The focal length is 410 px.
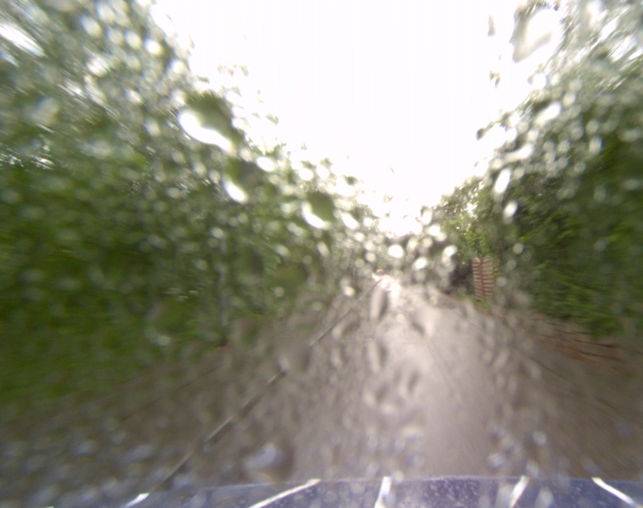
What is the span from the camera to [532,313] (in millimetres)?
8111

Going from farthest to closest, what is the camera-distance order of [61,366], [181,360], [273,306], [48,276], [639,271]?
[273,306] > [181,360] > [48,276] > [61,366] > [639,271]

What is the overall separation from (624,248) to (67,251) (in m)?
8.09

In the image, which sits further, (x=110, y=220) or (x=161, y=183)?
(x=161, y=183)

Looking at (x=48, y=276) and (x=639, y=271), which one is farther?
(x=48, y=276)

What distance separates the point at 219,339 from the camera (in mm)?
8166

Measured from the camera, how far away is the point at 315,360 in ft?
25.8

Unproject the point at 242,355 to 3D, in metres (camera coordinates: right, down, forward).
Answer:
(-1.42, 1.93, 8.00)

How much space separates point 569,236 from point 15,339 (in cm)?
755

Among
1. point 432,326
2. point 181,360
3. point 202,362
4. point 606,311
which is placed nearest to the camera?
point 606,311

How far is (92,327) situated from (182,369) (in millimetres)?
1384

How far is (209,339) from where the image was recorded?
796 cm

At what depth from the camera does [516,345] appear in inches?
321

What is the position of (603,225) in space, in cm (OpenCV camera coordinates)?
(406, -41, 527)

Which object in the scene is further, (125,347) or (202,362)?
(202,362)

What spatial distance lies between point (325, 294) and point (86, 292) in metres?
15.7

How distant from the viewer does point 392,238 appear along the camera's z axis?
30660 millimetres

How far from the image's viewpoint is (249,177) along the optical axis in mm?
11205

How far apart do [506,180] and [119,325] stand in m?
6.64

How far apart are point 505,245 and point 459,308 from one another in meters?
5.00

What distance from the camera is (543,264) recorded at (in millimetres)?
8439

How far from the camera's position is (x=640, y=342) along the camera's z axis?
4506mm

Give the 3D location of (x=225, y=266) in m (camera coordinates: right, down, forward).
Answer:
(-2.15, 0.31, 10.20)
